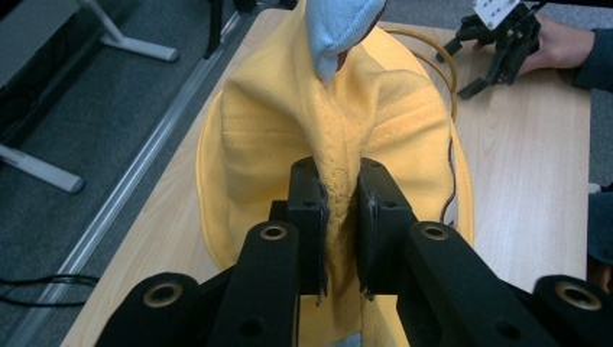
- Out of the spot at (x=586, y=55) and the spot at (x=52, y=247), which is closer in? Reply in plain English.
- The spot at (x=586, y=55), I think.
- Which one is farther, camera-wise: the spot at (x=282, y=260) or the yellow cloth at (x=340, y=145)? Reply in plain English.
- The yellow cloth at (x=340, y=145) is further away.
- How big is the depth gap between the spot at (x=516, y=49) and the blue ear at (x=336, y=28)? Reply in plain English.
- Approximately 34.1 centimeters.
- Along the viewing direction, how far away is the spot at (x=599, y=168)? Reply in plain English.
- The spot at (x=599, y=168) sits about 105.9 centimeters away.
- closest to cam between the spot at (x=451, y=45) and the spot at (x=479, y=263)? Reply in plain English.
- The spot at (x=479, y=263) is nearer.
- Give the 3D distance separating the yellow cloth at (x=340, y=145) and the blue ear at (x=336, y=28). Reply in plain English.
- Around 3.1 centimeters, point to point.
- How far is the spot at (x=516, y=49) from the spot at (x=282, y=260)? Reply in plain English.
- roughly 49.8 centimeters
